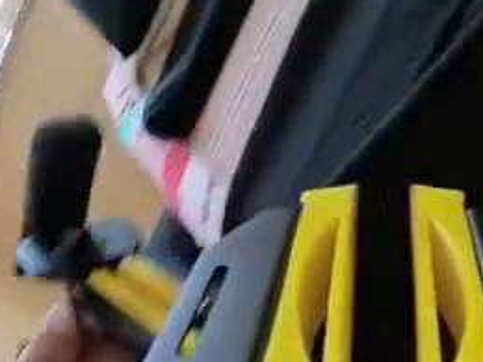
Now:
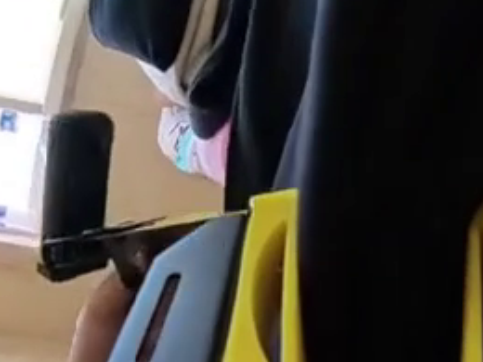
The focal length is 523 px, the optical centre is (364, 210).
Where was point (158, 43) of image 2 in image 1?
[124, 30]
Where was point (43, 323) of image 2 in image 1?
out of view
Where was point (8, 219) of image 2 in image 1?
out of view
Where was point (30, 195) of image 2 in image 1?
out of view
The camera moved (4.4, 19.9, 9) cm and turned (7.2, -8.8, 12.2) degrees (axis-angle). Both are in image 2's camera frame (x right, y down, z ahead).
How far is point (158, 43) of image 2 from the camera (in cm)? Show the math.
Same point in image 1: (124, 30)
Lens distortion: too large to triangulate
Depth ≈ 100.0 cm
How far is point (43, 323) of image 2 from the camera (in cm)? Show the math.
Same point in image 1: out of view, so can't triangulate
Depth ≈ 218.0 cm
